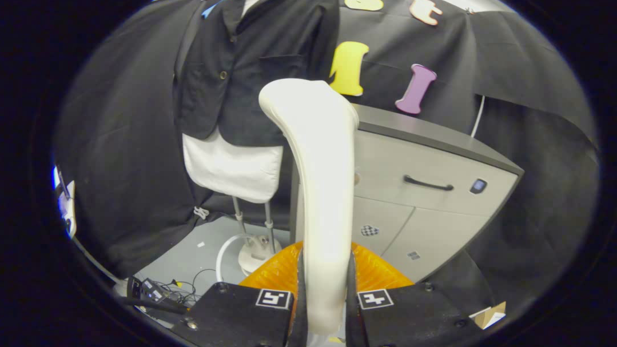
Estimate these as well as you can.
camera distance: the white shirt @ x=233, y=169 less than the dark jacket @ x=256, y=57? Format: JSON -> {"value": false}
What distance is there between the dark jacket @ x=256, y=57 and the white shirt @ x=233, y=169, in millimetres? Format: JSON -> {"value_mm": 334}
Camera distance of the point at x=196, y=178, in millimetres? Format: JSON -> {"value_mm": 544}
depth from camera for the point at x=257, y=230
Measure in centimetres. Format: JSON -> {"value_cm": 145.2}
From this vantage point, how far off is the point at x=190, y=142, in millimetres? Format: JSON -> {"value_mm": 486}
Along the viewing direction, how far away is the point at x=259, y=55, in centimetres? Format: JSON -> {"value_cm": 33.9}
